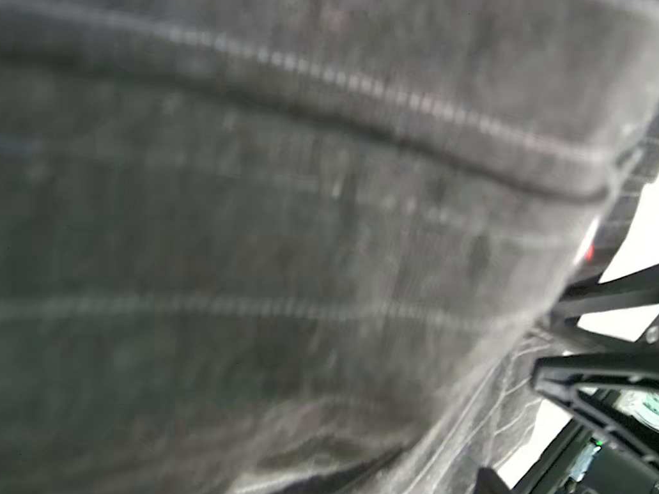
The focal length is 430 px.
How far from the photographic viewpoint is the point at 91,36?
4.5 centimetres

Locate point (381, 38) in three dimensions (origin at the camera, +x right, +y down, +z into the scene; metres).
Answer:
(0.006, -0.023, 0.051)

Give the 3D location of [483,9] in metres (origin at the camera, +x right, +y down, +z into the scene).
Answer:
(0.019, -0.027, 0.051)

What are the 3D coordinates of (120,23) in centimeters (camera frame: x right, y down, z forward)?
(-2.1, -2.2, 4.5)

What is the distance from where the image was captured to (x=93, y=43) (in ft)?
0.149

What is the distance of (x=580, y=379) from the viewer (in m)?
0.152

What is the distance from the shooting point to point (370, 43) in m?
0.051

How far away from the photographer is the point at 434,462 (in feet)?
0.494

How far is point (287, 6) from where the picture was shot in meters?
0.048

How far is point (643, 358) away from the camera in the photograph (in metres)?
0.141

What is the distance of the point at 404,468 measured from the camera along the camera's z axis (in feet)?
0.429

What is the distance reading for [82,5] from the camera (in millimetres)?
44
